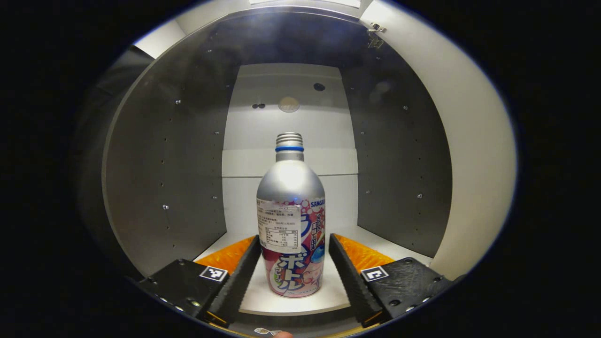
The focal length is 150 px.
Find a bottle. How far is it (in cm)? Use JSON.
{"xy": [291, 195], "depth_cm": 10.6}
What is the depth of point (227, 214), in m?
0.318
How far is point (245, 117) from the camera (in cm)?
35.1
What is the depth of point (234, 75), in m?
0.341
